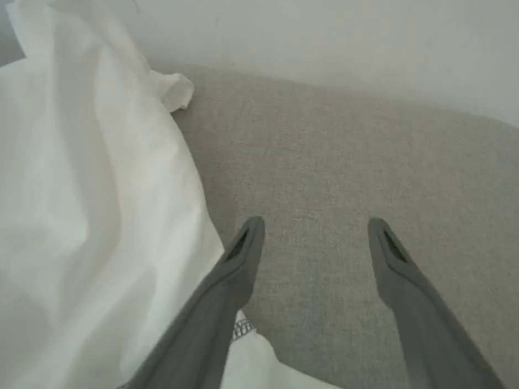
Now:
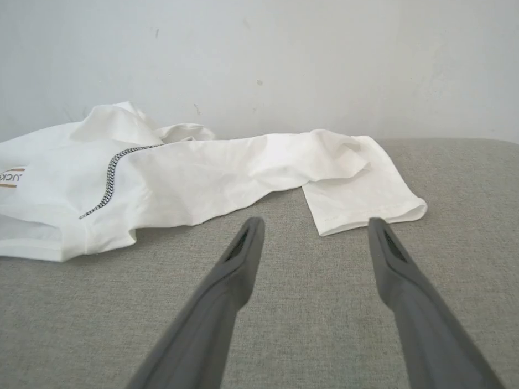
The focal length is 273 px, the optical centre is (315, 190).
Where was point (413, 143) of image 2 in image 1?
[418, 115]
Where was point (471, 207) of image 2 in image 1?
[472, 227]
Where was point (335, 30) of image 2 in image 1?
out of view
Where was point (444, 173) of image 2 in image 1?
[448, 170]
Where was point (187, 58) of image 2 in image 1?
out of view
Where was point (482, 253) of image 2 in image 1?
[474, 295]
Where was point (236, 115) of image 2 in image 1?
[196, 22]
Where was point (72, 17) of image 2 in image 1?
out of view
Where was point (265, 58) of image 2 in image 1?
out of view
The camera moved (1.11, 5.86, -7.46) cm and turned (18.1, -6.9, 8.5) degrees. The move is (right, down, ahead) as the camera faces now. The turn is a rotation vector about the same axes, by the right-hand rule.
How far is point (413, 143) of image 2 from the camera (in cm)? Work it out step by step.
Match in image 1: (418, 115)
Lens distortion: small
With the camera's turn undone = (418, 115) rotated by (-18.1, 6.9, -8.5) degrees = (446, 185)
Disparity in y = 185 - 143 = 42 px
Pixels from centre = 185 - 190 = -5 px
Depth = (focal length · move down - pixels from centre · move ahead) / disparity = (273 · 5.86 - (-5) · (-7.46)) / 42 = (1599.78 - 37.3) / 42 = 1562.48 / 42 = 37.2 cm
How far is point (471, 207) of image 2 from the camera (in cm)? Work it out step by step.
Match in image 1: (472, 227)
Lens distortion: small
With the camera's turn undone = (472, 227) rotated by (-18.1, 6.9, -8.5) degrees = (548, 297)
Disparity in y = 297 - 207 = 90 px
Pixels from centre = 297 - 190 = 107 px
Depth = (focal length · move down - pixels from centre · move ahead) / disparity = (273 · 5.86 - 107 · (-7.46)) / 90 = (1599.78 - (-798.22)) / 90 = 2398 / 90 = 26.6 cm
